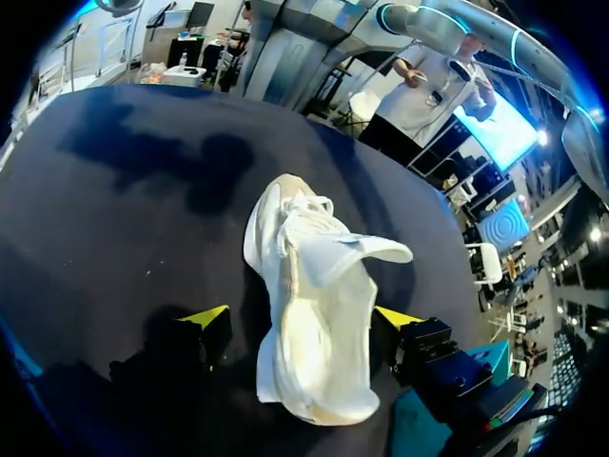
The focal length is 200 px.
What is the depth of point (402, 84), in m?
0.776
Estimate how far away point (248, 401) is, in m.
0.155
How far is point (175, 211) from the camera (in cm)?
21.8
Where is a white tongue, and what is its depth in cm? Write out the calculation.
Pixel: (326, 256)
Edge pixels: (303, 265), (389, 240)
Size in the image = √((389 - 303)² + (265 - 240)²) = 90 px
Real size ≈ 5.2 cm
Distance = focal length × real size / size in the image = 200 × 5.2 / 90 = 11.6 cm
